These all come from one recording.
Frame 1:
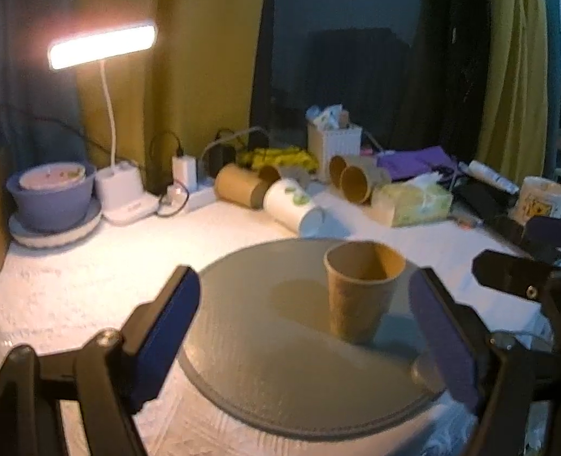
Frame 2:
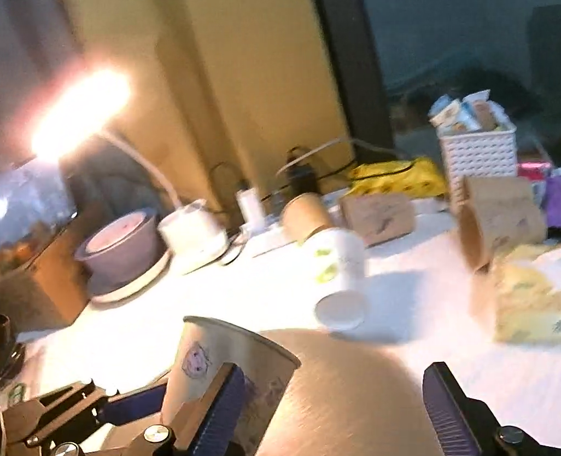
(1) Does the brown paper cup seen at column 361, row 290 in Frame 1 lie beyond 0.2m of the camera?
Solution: yes
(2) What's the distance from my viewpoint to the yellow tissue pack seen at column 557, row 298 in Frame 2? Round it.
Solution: Roughly 0.18m.
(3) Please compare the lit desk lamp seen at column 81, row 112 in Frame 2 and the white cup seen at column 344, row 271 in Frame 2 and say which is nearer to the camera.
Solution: The white cup is nearer.
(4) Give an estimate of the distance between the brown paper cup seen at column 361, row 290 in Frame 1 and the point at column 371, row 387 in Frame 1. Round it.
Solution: Just about 0.09m.
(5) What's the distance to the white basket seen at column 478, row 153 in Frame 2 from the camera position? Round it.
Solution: Maybe 0.36m.
